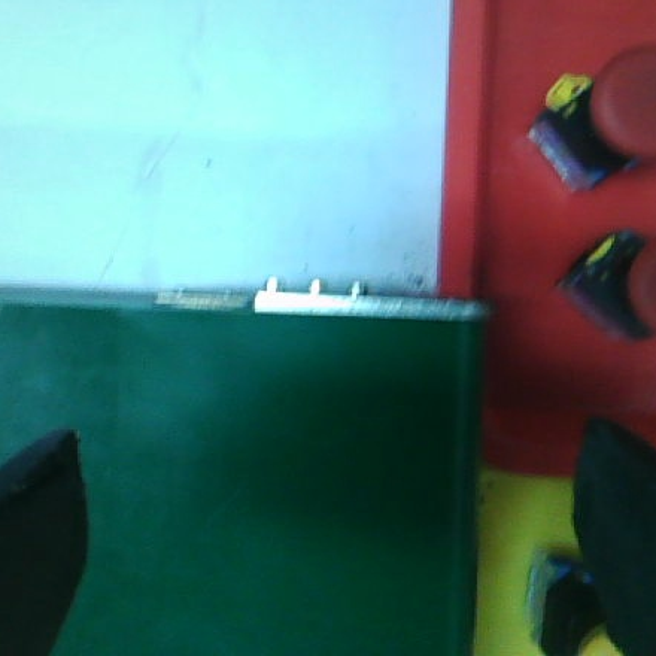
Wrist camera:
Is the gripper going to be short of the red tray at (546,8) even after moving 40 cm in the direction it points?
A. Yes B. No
B
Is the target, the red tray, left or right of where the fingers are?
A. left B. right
B
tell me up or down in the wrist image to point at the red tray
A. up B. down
A
